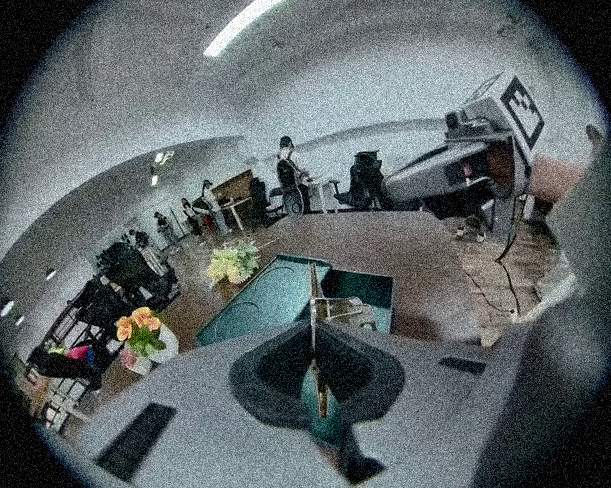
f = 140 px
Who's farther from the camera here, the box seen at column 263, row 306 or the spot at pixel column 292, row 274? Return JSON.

{"answer": "spot at pixel column 292, row 274"}

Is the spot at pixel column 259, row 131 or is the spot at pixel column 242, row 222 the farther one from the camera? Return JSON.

{"answer": "spot at pixel column 242, row 222"}

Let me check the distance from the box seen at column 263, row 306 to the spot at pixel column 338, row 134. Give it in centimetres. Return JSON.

{"answer_cm": 271.0}

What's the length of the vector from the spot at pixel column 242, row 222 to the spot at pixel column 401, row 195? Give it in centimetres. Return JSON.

{"answer_cm": 444.6}

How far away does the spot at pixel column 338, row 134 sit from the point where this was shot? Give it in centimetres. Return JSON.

{"answer_cm": 201.0}

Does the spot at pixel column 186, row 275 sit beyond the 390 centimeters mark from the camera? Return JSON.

{"answer": false}

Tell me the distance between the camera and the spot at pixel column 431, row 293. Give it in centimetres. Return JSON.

{"answer_cm": 22.1}

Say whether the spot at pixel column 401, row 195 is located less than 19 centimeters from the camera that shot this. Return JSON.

{"answer": true}

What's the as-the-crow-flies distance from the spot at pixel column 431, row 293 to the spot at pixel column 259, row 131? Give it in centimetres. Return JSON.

{"answer_cm": 349.7}

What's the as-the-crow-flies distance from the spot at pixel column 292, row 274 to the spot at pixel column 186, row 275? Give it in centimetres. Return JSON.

{"answer_cm": 299.6}

